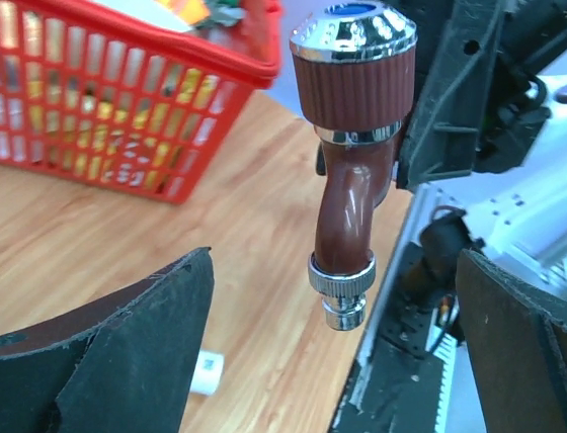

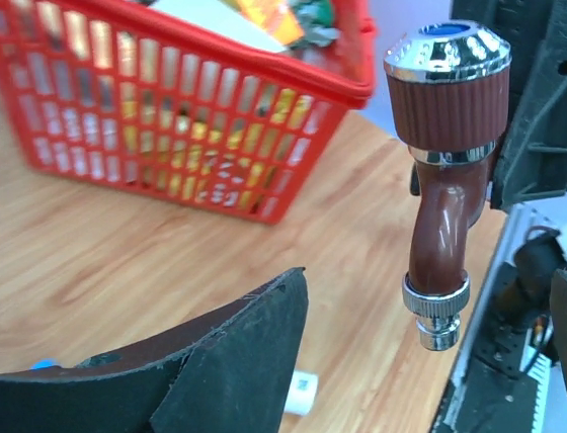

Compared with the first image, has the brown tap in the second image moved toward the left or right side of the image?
right

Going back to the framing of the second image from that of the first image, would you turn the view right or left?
left

